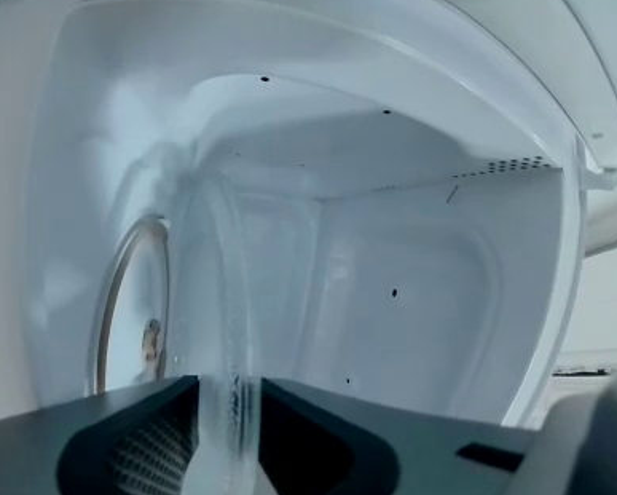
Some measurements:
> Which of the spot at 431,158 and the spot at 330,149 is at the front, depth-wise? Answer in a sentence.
It looks like the spot at 431,158 is nearer.
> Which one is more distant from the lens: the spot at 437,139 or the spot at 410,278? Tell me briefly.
The spot at 410,278.
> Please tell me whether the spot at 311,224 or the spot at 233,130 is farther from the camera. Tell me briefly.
The spot at 311,224, by depth.
